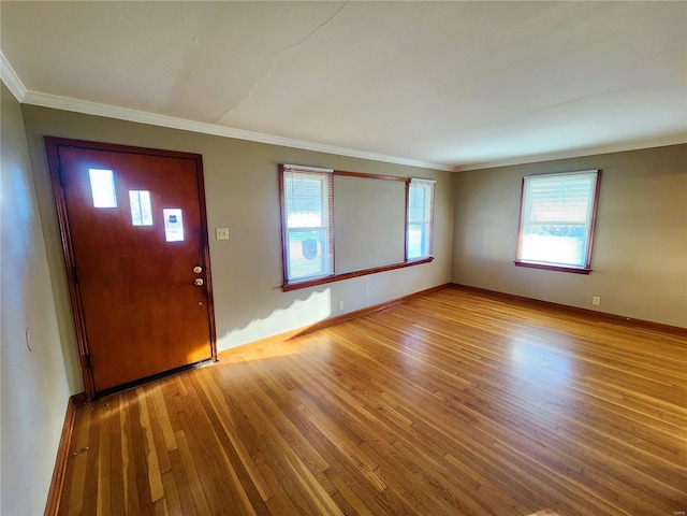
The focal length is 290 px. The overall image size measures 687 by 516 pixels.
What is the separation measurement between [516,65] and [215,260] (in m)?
2.79

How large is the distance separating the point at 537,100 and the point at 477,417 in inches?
93.6

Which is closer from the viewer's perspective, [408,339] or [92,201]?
[92,201]

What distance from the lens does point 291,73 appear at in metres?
1.71

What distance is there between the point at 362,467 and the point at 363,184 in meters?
3.22

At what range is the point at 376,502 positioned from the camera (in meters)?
1.48

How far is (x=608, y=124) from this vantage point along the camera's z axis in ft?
8.98

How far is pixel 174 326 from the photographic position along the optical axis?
105 inches

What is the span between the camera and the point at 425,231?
202 inches

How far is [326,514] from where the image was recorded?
4.69 ft

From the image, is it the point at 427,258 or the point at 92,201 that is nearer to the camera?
the point at 92,201

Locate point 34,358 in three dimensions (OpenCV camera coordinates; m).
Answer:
(-1.69, 0.55, 1.56)

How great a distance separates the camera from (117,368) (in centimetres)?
243

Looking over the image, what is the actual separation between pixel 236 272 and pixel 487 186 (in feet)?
14.3

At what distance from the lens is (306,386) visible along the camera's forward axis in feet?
8.25

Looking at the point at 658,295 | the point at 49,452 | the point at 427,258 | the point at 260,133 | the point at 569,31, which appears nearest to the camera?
the point at 569,31

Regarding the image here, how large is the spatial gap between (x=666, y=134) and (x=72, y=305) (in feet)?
19.7

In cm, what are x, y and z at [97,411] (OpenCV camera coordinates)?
(-191, 118, 221)

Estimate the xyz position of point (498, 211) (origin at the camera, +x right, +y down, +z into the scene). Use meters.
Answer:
(2.64, -0.80, 4.87)

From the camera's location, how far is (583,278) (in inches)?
161

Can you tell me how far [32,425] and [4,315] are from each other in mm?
594

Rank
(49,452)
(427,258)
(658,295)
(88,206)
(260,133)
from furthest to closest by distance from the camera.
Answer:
1. (427,258)
2. (658,295)
3. (260,133)
4. (88,206)
5. (49,452)

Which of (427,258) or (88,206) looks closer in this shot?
(88,206)
